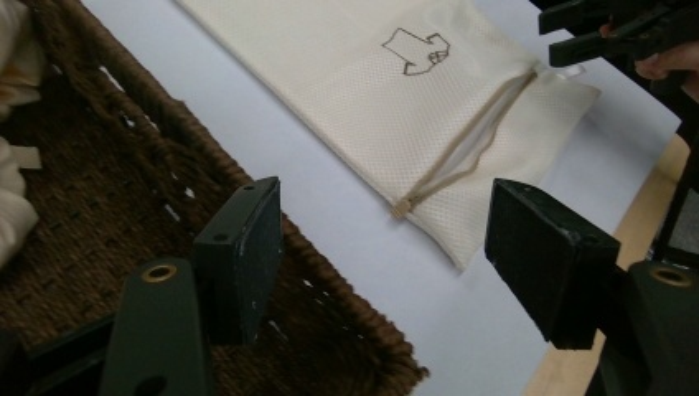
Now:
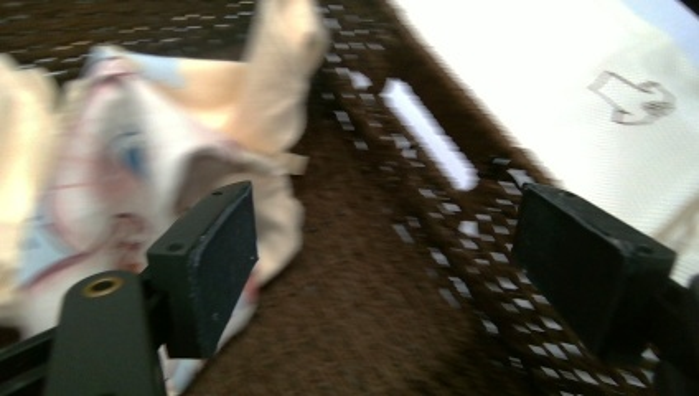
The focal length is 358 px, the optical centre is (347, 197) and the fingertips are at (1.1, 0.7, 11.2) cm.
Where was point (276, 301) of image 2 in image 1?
[3, 307]
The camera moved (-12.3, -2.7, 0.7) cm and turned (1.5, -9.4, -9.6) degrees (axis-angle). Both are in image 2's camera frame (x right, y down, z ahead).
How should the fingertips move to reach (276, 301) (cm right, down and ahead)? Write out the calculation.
In image 1: (3, 307)
Lens distortion: small
Corrected for the turn = (3, 307) rotated by (-1.5, 9.4, 9.6) degrees = (88, 255)
Disparity in x = 88 - 276 = -188 px
Pixels from centre = 88 - 347 = -259 px
Depth = (focal length * move right - pixels from centre * move ahead) / disparity = (358 * (-12.3) - (-259) * 0.7) / (-188) = (-4403.4 - (-181.3)) / (-188) = -4222.1 / (-188) = 22.5 cm
Right of the camera = (x - centre x) * depth / focal length = (276 - 347) * 22.5 / 358 = -4.5 cm
Down from the camera = (y - centre y) * depth / focal length = (301 - 197) * 22.5 / 358 = 6.5 cm
Offset = (right, down, depth) - fingertips = (-4.5, 6.5, 22.5) - (1.1, 0.7, 11.2) = (-5.6, 5.8, 11.3) cm
Would the fingertips close on that exact spot? no
